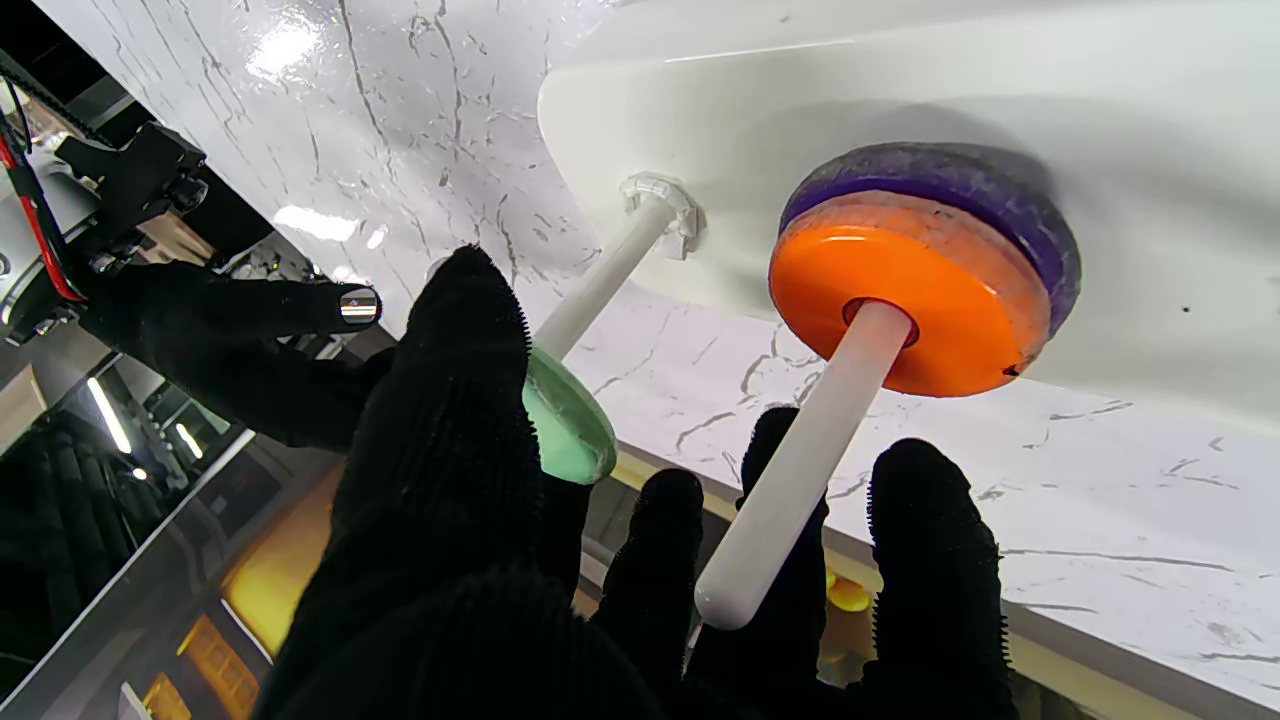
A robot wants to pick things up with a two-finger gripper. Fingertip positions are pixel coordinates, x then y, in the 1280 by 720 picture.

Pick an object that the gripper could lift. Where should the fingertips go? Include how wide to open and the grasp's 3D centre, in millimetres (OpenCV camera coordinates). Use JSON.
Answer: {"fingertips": [[735, 197], [1125, 352]], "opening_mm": 76, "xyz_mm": [56, -22, 106]}

